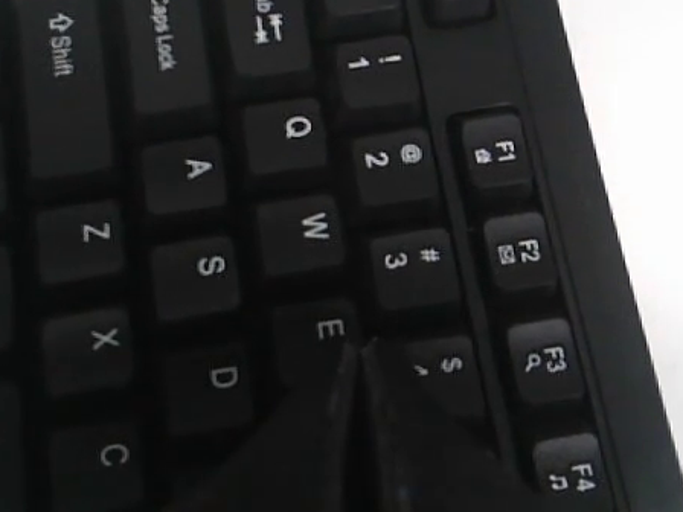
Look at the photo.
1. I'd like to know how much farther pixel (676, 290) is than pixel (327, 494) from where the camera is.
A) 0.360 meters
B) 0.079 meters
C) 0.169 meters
B
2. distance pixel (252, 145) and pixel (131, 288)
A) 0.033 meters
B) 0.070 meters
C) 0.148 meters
A
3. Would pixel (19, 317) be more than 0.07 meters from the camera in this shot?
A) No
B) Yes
B
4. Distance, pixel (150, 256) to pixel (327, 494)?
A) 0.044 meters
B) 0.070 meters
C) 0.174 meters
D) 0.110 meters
B
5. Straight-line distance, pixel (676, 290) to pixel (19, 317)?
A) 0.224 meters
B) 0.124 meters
B
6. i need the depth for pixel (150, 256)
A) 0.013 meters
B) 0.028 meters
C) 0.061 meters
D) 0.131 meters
D
